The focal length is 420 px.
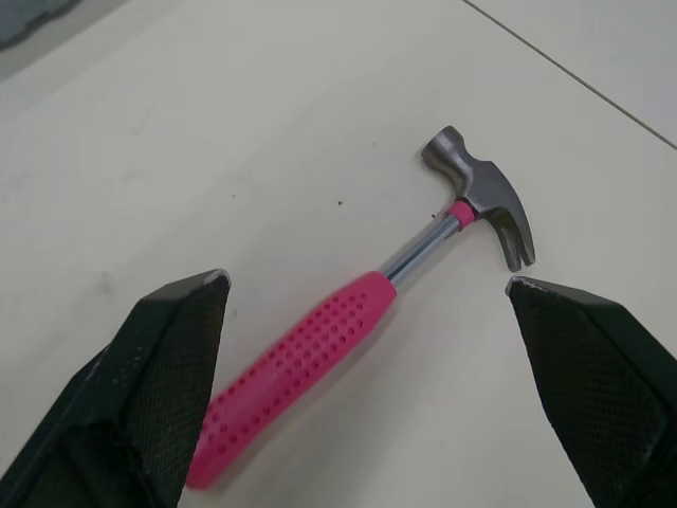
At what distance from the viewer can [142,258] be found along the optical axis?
16.2 centimetres

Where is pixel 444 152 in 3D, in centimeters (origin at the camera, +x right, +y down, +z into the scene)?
(4.9, -4.9, 19.5)

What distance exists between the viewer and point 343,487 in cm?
14.6

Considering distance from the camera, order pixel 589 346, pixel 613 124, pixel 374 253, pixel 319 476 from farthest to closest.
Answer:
pixel 613 124 > pixel 374 253 > pixel 319 476 > pixel 589 346

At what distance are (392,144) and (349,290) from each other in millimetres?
82

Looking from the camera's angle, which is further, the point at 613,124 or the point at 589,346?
the point at 613,124

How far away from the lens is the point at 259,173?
0.601 ft

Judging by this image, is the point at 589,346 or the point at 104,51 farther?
the point at 104,51

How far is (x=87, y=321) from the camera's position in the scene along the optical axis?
15.1 centimetres

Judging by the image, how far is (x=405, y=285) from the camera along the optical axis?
177mm

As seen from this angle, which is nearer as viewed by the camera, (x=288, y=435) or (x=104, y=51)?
(x=288, y=435)

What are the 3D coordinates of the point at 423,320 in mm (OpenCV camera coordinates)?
(34, 26, 172)

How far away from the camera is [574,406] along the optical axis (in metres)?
0.074

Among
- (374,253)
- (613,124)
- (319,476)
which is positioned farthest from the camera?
(613,124)

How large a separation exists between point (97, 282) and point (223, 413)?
71 millimetres

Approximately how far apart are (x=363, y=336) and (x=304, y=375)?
0.086 feet

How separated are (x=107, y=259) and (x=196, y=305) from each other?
103 mm

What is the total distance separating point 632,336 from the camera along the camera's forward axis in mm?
66

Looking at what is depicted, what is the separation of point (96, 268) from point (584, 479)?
0.164 meters

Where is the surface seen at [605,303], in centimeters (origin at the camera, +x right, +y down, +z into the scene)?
(4.8, 0.8, 7.4)

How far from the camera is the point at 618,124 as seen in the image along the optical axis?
233 millimetres

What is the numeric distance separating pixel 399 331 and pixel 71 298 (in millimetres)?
126

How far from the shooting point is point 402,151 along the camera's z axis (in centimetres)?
20.0
